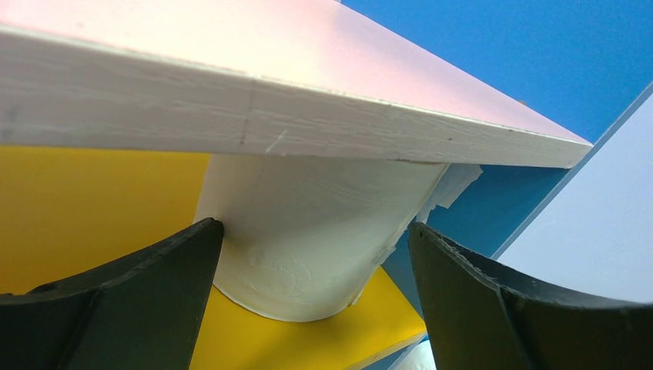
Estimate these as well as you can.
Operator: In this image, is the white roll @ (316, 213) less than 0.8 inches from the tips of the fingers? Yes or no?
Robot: No
